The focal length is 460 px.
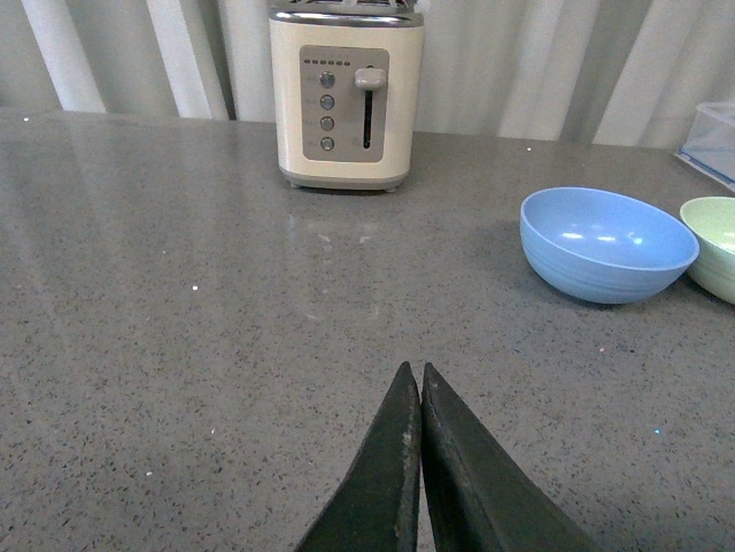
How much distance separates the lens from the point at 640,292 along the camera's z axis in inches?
13.08

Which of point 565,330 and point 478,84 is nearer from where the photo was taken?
point 565,330

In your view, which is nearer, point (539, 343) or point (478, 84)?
point (539, 343)

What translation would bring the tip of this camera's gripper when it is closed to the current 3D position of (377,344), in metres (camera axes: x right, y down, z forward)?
(-0.002, 0.022, 0.223)

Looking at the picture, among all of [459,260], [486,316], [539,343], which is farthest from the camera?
[459,260]

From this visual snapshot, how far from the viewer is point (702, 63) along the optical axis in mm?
654

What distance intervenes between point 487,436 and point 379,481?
0.021 meters

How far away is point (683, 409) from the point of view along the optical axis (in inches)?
11.30

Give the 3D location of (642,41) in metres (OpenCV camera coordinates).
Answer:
(0.380, -0.332, 0.626)

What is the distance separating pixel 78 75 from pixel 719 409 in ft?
2.929

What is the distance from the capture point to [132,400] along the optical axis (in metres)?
0.272

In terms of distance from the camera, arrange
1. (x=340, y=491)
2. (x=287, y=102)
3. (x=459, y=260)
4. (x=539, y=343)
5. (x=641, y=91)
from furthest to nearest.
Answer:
(x=641, y=91) > (x=287, y=102) > (x=459, y=260) > (x=539, y=343) > (x=340, y=491)

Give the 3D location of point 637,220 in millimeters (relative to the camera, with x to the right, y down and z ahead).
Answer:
(240, -55, 403)

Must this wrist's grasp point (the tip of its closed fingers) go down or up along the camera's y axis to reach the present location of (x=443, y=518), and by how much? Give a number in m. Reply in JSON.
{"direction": "down", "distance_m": 0.018}

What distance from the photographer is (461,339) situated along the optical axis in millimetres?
333

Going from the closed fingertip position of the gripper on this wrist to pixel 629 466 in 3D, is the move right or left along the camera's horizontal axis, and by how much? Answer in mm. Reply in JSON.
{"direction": "right", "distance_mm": 136}

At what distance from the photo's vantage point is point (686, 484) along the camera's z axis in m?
0.243

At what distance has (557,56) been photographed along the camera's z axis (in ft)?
2.129

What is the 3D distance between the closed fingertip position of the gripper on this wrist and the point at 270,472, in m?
0.168

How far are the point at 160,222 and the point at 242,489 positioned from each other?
31.8 cm

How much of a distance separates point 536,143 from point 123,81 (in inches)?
26.71

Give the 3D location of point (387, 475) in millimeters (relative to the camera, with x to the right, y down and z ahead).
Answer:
(3, 28, 67)

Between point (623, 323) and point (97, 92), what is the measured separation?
0.812 meters

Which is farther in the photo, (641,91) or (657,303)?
(641,91)

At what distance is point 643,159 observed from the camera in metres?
0.691

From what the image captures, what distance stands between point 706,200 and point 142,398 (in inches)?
19.33

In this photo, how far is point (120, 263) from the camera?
0.395 m
